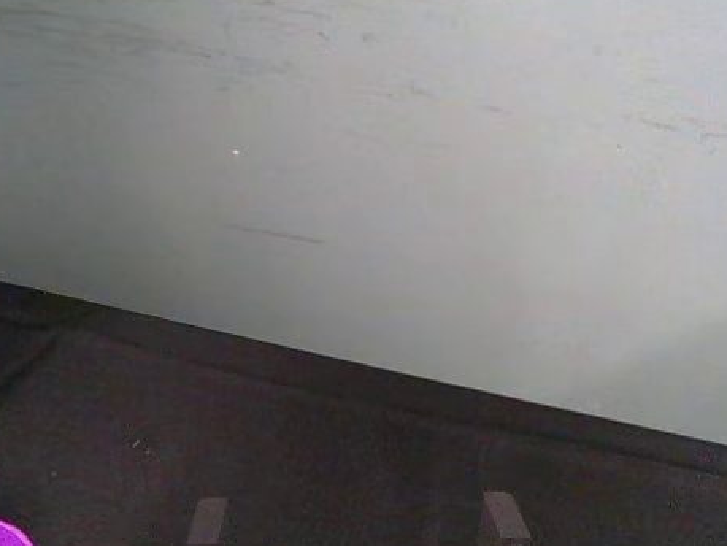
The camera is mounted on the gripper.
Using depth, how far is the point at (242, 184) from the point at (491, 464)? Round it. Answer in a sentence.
Measured in 3D, the distance from the point at (242, 184) to the point at (491, 464) is 0.46 m.
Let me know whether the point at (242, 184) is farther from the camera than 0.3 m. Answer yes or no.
yes
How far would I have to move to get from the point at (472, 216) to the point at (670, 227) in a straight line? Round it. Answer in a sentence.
Measured in 3D, the distance from the point at (472, 216) to the point at (670, 227) is 0.20 m.
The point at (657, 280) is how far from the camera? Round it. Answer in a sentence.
The point at (657, 280) sits 0.68 m from the camera.
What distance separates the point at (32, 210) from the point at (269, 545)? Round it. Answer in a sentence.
The vector from the point at (32, 210) to the point at (269, 545) has a length of 0.65 m.
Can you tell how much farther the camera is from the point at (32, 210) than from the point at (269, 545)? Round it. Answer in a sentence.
The point at (32, 210) sits deeper in the scene than the point at (269, 545), by 0.48 m.
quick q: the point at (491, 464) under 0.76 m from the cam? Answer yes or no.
yes
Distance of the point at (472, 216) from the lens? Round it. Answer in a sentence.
The depth of the point at (472, 216) is 0.69 m.
